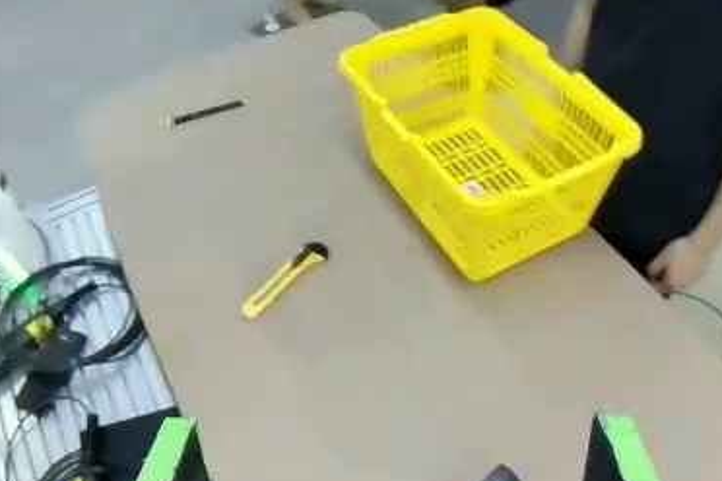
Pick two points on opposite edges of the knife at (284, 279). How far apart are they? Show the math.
True size ≈ 14.5 cm
Edge pixels: (242, 314), (324, 246)
Size in the image = √((324 - 242)² + (314 - 246)²) = 107 px
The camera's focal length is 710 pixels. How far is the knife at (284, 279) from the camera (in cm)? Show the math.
Depth = focal length × true size / size in the image = 710 × 14.5 / 107 = 96.2 cm
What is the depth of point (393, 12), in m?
2.965
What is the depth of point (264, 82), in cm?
121.6
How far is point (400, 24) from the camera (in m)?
2.918
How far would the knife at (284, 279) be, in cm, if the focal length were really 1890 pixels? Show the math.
Depth = focal length × true size / size in the image = 1890 × 14.5 / 107 = 256.1 cm
